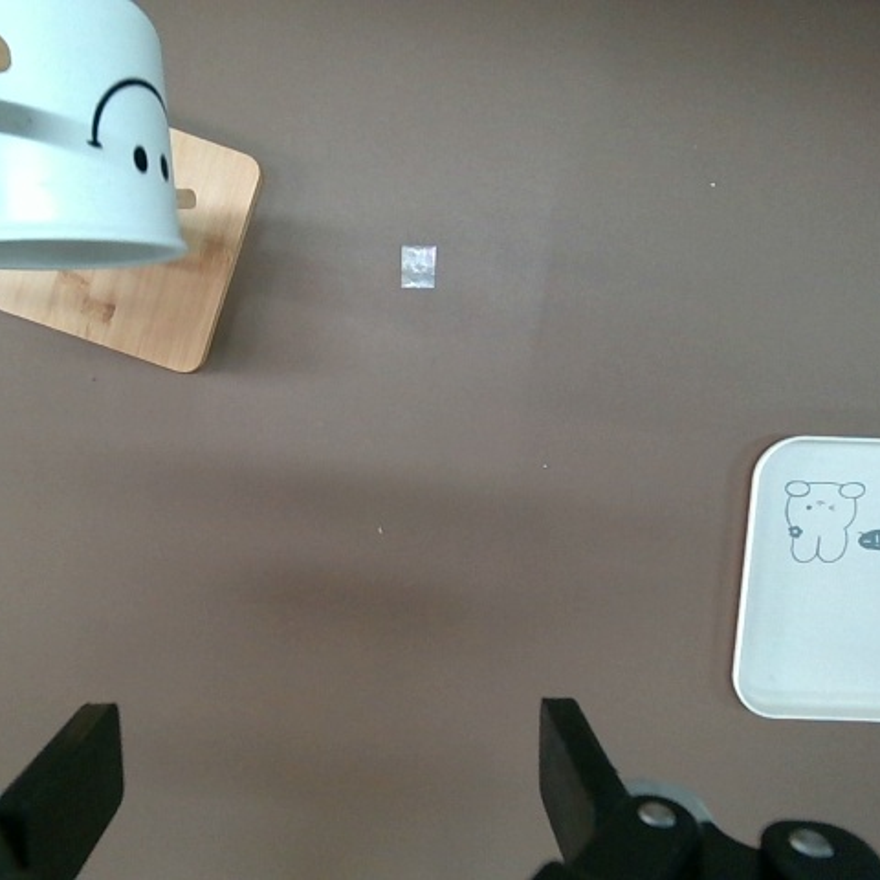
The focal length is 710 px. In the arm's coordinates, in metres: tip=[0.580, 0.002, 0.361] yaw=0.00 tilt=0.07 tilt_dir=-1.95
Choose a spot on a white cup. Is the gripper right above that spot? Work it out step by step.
White cup: at (41, 164)
Going straight down, the gripper lands at: (378, 458)
Offset right in the picture ≈ -0.092 m
Offset up in the picture ≈ 0.141 m
Picture right, in the arm's axes = (cos(yaw), sin(yaw)) = (cos(0.00), sin(0.00)) = (1.000, 0.000)
Picture up, in the arm's axes = (-sin(yaw), cos(yaw)) = (0.000, 1.000)
Move = offset right × picture right + offset up × picture up = -0.092 × (1.000, 0.000) + 0.141 × (0.000, 1.000) = (-0.092, 0.141) m
Target = tip + move = (0.580, 0.002) + (-0.092, 0.141) = (0.488, 0.143) m
Length of the move = √((-0.092)² + 0.141²) = 0.168 m
Lined up (within 0.02 m)? 0.168 ≥ 0.02, so no
